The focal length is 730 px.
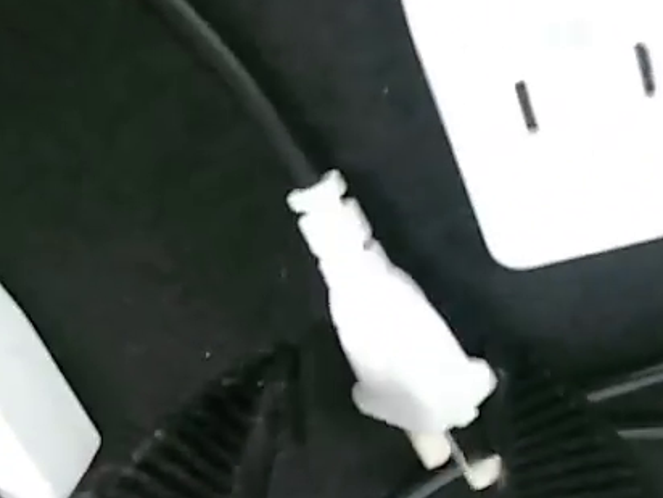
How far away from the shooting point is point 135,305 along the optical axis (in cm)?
12.8

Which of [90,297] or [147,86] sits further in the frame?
[90,297]

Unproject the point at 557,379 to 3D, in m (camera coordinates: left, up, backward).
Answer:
(-0.035, -0.020, -0.113)

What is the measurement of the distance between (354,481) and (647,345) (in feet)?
0.204

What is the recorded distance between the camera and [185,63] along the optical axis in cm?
10.4

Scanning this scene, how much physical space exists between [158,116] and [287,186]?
0.021 metres

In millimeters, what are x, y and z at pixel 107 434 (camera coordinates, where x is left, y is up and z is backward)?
(45, -37, -147)

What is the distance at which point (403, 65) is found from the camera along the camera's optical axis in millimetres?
100

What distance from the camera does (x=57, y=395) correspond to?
0.457 feet

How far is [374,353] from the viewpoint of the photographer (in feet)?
0.376

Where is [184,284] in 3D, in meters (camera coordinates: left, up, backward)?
(0.025, -0.006, -0.124)

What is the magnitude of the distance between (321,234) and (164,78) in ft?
0.104

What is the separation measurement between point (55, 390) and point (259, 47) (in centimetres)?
7.8

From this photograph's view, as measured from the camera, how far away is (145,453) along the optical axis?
0.100 metres

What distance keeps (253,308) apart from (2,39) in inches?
2.18

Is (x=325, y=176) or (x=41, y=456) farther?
(x=41, y=456)

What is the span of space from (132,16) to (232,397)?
57 millimetres

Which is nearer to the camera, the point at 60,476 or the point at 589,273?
the point at 589,273

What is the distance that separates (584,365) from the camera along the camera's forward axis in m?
0.124

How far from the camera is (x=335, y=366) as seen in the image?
0.131 metres

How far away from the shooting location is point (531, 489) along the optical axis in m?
0.092
